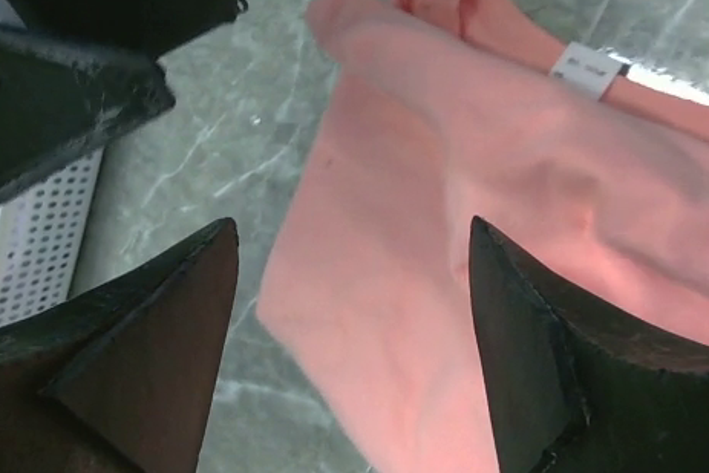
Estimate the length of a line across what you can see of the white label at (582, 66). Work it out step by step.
Physical span ≈ 2.4 cm
Edges: (561, 55), (611, 82)
Apparent span = √((611 − 561)² + (82 − 55)²) = 57 px
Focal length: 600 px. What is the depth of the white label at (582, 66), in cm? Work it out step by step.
Depth = focal length × physical span / apparent span = 600 × 2.4 / 57 = 25.3 cm
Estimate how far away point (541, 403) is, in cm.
8.2
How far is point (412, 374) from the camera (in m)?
0.27
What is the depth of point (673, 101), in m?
0.22
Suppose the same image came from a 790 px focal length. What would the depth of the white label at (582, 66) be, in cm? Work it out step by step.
Depth = focal length × physical span / apparent span = 790 × 2.4 / 57 = 33.3 cm
